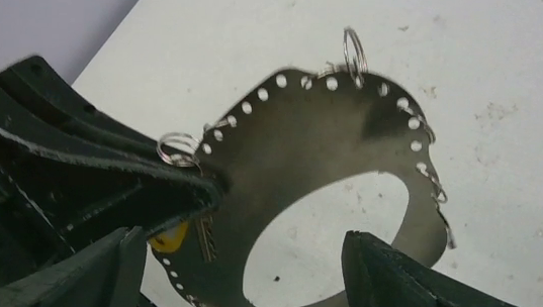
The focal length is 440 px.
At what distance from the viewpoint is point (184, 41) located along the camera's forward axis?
2.157 feet

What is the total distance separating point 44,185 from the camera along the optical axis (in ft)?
0.657

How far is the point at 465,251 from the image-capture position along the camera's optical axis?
385 mm

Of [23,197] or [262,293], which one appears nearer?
[23,197]

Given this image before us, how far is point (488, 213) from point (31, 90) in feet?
1.216

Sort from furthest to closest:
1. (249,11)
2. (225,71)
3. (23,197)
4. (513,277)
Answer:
(249,11) > (225,71) > (513,277) > (23,197)

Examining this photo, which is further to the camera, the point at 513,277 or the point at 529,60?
the point at 529,60

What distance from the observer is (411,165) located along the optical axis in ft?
0.573

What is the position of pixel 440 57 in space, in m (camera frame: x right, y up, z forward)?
(0.182, 0.103, 0.490)

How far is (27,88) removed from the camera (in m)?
0.206

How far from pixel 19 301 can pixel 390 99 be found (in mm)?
134

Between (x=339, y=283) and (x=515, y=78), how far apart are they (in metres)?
0.267

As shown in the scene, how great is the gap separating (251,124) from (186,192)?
0.043m

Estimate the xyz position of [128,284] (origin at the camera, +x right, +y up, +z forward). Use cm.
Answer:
(-4.3, -4.0, 12.9)

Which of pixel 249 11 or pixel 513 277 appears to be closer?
pixel 513 277

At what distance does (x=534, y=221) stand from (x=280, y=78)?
0.314 metres

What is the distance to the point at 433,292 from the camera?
0.289 ft

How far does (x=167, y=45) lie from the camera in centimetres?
66.7

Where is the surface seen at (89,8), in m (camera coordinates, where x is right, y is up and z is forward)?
(-0.298, 0.237, 0.719)

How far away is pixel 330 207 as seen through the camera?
17.71 inches

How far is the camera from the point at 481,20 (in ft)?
1.622

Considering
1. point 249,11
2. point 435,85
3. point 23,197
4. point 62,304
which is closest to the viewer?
point 62,304

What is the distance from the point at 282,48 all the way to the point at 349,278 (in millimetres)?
471
